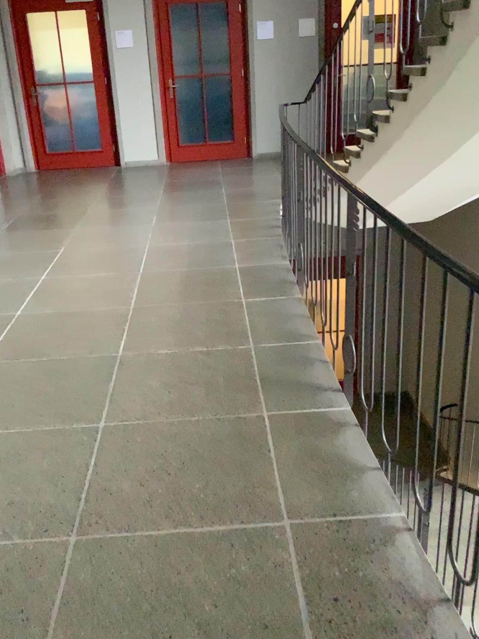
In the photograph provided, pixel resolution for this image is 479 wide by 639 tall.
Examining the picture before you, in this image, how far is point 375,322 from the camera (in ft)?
7.83

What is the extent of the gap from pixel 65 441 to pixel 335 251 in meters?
1.44

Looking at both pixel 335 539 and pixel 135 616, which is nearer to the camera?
pixel 135 616

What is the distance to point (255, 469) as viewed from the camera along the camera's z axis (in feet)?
7.92

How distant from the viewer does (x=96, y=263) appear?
476 centimetres

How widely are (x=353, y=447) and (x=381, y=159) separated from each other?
2780 mm

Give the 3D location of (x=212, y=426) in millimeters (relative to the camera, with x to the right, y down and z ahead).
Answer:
(-111, 440, 2694)

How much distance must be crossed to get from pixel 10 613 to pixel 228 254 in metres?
3.34

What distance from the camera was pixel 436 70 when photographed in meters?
3.53

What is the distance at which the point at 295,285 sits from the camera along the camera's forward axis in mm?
4110

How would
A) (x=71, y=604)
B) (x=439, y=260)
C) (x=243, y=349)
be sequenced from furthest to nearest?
(x=243, y=349) → (x=71, y=604) → (x=439, y=260)

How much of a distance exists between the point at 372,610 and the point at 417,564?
0.78 ft

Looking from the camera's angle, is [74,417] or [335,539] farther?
[74,417]

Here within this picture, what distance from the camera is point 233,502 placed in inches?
88.1

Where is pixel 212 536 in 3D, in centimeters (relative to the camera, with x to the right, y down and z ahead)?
(-9, 69, 208)

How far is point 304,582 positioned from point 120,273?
3.05 metres

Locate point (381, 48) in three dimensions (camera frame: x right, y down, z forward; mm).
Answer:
(927, -1767, 4205)

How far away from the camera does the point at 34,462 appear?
97.4 inches

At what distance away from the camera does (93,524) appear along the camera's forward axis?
215cm

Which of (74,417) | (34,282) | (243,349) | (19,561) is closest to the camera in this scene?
(19,561)

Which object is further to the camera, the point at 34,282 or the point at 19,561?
the point at 34,282

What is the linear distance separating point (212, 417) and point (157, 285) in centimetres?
172

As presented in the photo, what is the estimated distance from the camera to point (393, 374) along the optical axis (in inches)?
88.1
